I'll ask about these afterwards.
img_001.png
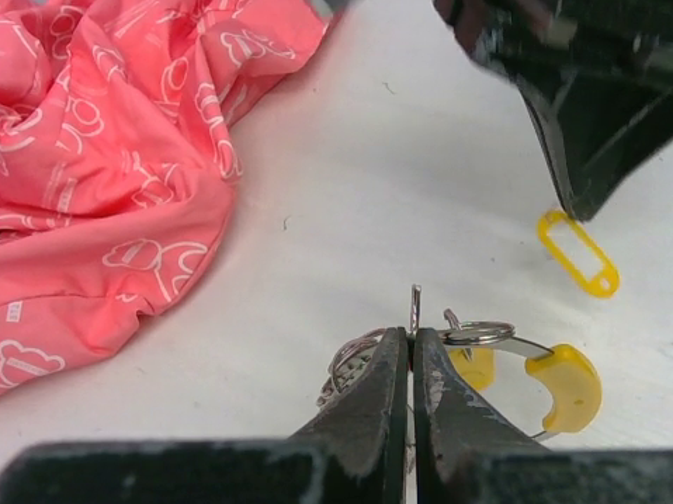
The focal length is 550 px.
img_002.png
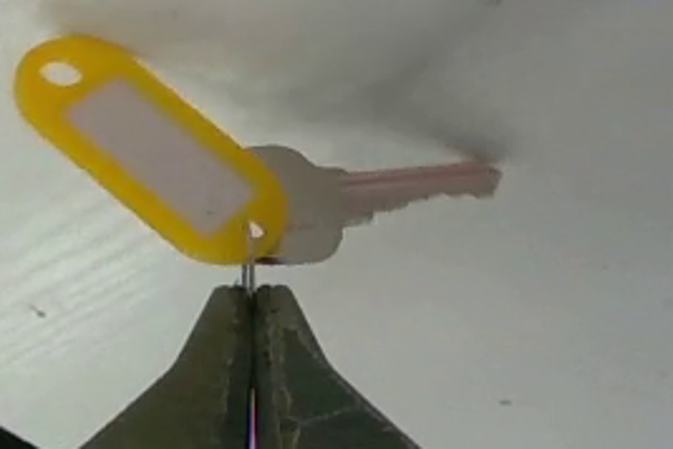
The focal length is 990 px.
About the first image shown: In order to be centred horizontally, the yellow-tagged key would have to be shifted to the left.
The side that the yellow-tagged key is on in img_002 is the left.
